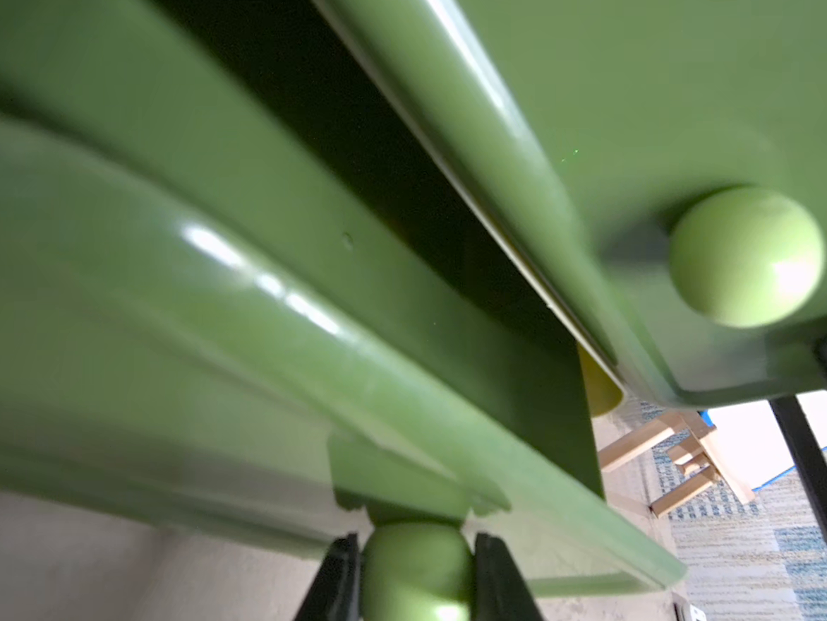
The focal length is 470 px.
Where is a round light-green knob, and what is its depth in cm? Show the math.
Location: (746, 241)
Opposite edges: (716, 193), (778, 319)
Span in pixels = √((778 − 716)² + (319 − 193)²) = 140 px
Real span ≈ 2.2 cm
Distance = focal length × real span ÷ span in pixels = 470 × 2.2 ÷ 140 = 7.4 cm
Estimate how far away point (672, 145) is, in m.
0.068
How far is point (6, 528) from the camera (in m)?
0.078
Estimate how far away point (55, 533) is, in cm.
8.3
